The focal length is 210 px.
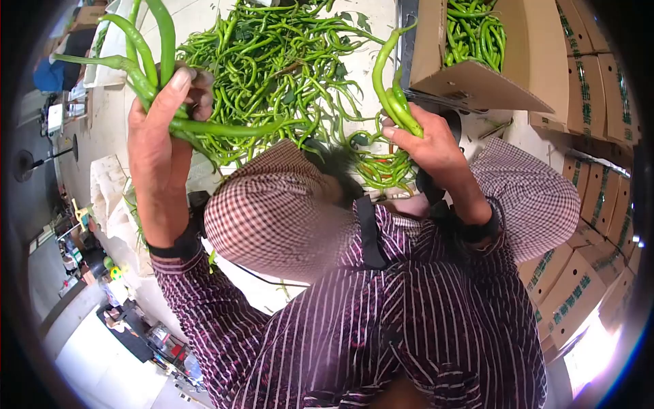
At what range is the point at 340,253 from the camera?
13.63 inches

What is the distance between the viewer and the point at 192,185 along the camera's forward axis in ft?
1.932

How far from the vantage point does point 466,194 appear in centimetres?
21.2

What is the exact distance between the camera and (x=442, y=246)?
12.87 inches

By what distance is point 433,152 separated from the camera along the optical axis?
0.713ft

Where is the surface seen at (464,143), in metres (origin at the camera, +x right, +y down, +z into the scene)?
(0.438, -0.157, 0.555)

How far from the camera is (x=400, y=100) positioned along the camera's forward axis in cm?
23.7

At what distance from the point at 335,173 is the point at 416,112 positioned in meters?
0.425

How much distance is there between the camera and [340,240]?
0.362 metres

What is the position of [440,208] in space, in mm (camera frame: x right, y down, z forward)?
(168, 23, 283)

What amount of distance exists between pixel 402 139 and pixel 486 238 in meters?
0.190

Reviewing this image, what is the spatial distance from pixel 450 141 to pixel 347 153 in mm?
429

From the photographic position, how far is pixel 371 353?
157 millimetres

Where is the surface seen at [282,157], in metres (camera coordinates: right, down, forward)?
(-0.089, -0.069, 0.396)

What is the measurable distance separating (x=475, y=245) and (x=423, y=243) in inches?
3.85

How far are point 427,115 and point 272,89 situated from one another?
52.4 cm

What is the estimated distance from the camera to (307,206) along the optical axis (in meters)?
0.293
